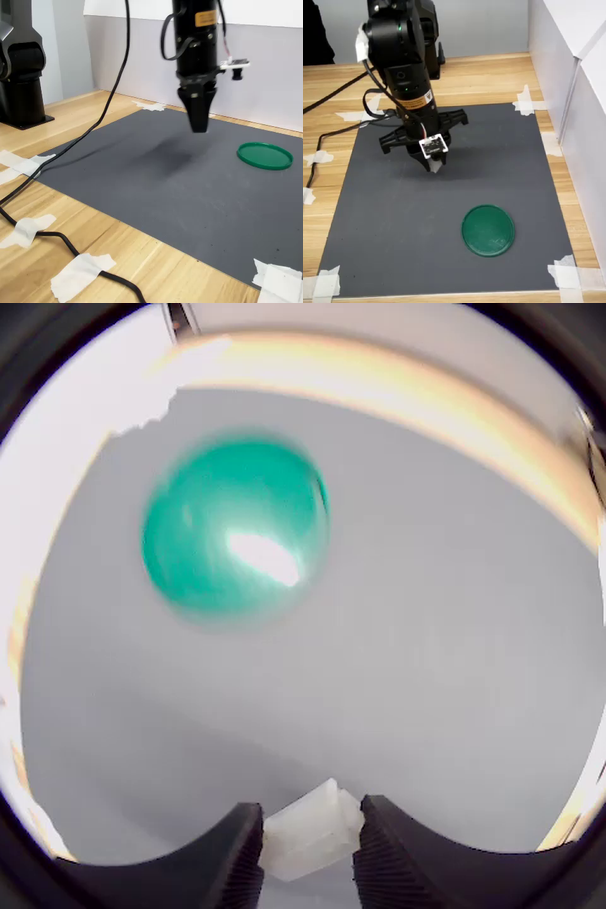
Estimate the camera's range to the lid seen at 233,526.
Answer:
The lid seen at 233,526 sits about 14.9 cm away.
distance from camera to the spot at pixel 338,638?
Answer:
That's 14.4 cm.
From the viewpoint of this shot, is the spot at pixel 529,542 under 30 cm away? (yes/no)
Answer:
yes
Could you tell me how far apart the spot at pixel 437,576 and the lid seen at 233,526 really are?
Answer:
Roughly 9.0 cm.
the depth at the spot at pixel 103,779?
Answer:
It's roughly 13.4 cm from the lens.
